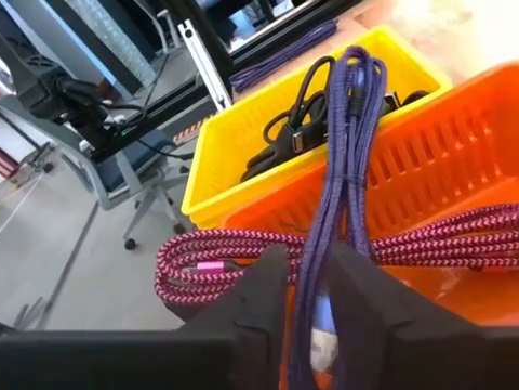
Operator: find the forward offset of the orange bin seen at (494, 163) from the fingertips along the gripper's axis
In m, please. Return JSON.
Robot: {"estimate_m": 0.070}
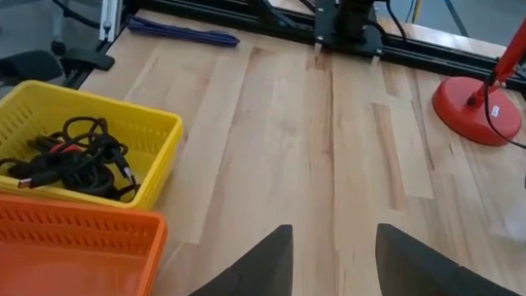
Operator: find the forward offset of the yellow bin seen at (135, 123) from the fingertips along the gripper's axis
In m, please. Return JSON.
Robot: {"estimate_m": 0.238}
